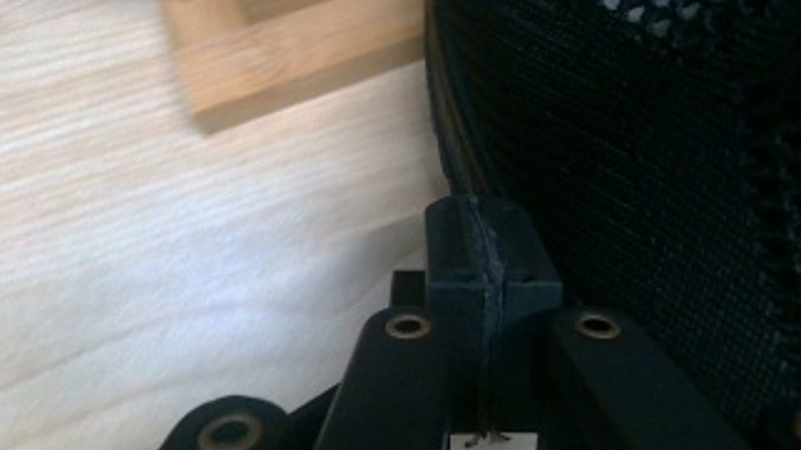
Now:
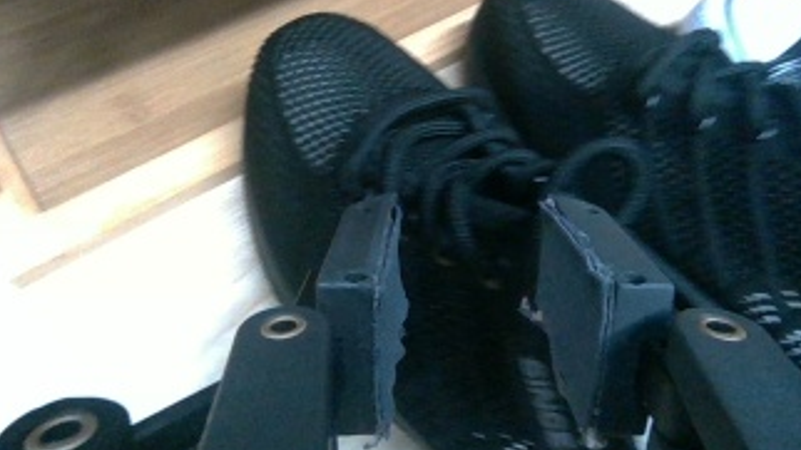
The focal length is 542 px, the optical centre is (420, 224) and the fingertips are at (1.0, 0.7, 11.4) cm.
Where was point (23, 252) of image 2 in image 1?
[219, 78]
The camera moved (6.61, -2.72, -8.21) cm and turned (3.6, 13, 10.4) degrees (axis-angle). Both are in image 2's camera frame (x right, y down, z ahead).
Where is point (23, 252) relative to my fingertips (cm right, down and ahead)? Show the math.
In image 1: (219, 78)
Lens distortion: small
With the camera's turn undone = (219, 78) rotated by (-3.6, -13, -10.4) degrees = (44, 153)
Shift in y = 153 - 252 = -99 px
Pixels from centre = 153 - 224 = -71 px
Depth = (focal length * move down - pixels from centre * move ahead) / shift = (542 * (-2.72) - (-71) * (-8.21)) / (-99) = (-1474.24 - 582.91) / (-99) = -2057.15 / (-99) = 20.8 cm
Right of the camera = (x - centre x) * depth / focal length = (23 - 420) * 20.8 / 542 = -15.2 cm
Down from the camera = (y - centre y) * depth / focal length = (252 - 224) * 20.8 / 542 = 1.1 cm
From the fingertips = (right, down, depth) - fingertips = (-15.2, 1.1, 20.8) - (1.0, 0.7, 11.4) = (-16.2, 0.4, 9.4) cm
Would the fingertips close on that exact spot? no
